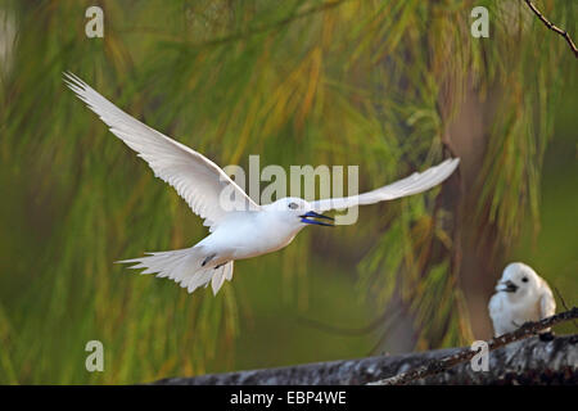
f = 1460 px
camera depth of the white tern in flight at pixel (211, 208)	1.42 m
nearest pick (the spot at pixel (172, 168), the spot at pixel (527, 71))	the spot at pixel (172, 168)
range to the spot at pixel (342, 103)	1.78 m
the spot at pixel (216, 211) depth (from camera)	1.41 m
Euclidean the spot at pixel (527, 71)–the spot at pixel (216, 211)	0.44 m
